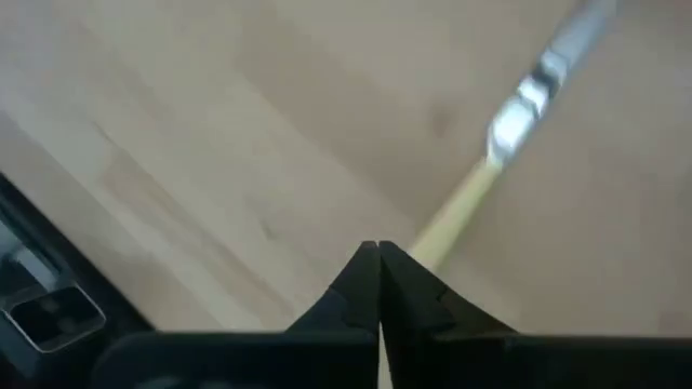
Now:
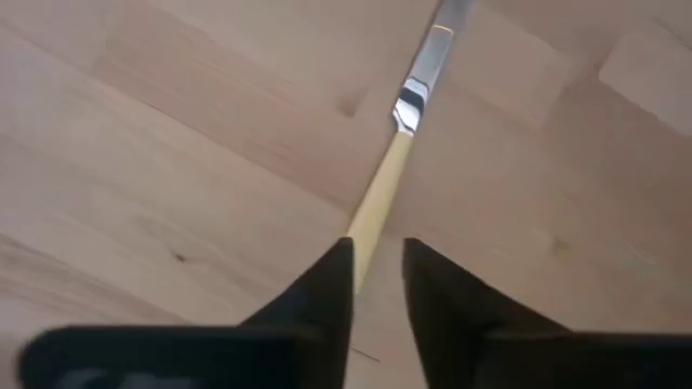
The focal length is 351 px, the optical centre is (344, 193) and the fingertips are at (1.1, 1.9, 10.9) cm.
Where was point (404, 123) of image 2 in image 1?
[495, 150]
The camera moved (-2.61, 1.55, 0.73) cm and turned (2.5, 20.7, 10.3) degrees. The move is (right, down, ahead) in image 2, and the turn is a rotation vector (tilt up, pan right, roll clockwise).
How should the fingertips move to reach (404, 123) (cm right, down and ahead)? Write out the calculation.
Match in image 1: (495, 150)
Lens distortion: small
Corrected for the turn = (495, 150) rotated by (-2.5, -20.7, -10.3) degrees = (352, 155)
Disparity in x = 352 - 404 = -52 px
Pixels from centre = 352 - 344 = 8 px
Depth = (focal length · move right - pixels from centre · move ahead) / disparity = (351 · (-2.61) - 8 · 0.73) / (-52) = (-916.11 - 5.84) / (-52) = -921.95 / (-52) = 17.7 cm
Right of the camera = (x - centre x) · depth / focal length = (404 - 344) · 17.7 / 351 = 3.0 cm
Down from the camera = (y - centre y) · depth / focal length = (123 - 193) · 17.7 / 351 = -3.5 cm
Offset = (right, down, depth) - fingertips = (3.0, -3.5, 17.7) - (1.1, 1.9, 10.9) = (1.9, -5.4, 6.8) cm
Between the fingers? no
